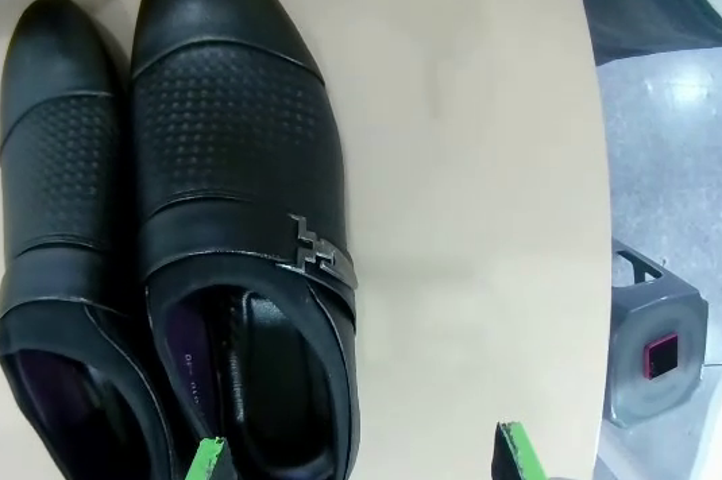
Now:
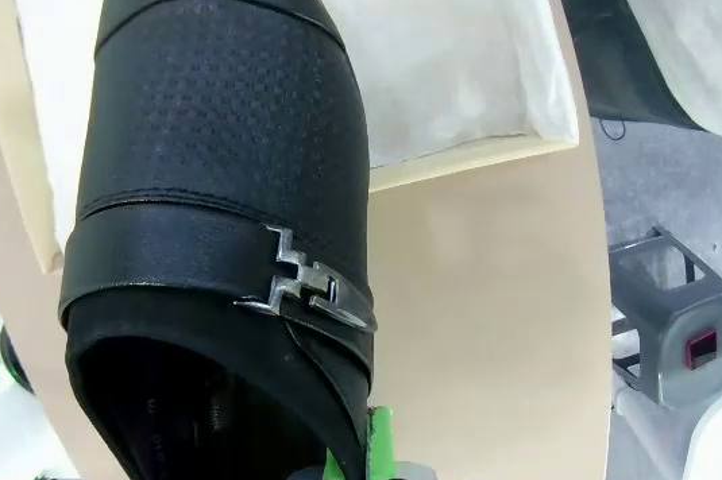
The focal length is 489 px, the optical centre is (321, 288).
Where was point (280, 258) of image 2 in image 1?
moved
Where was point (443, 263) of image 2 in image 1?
[351, 59]
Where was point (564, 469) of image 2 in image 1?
[538, 445]
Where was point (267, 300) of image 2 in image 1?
moved
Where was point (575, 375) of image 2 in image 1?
[559, 276]
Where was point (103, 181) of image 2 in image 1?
on the gripper
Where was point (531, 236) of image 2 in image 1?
[487, 37]
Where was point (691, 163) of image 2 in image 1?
[643, 169]
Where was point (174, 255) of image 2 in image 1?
moved
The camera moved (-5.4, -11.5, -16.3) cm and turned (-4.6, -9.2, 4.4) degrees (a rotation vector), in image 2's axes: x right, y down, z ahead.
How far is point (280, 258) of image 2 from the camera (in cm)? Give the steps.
Same point in image 1: it moved, so can't triangulate
Depth by eye ≈ 10.7 cm
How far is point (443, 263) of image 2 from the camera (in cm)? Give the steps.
Same point in image 1: (351, 59)
Lens distortion: too large to triangulate
Depth by eye ≈ 37.5 cm
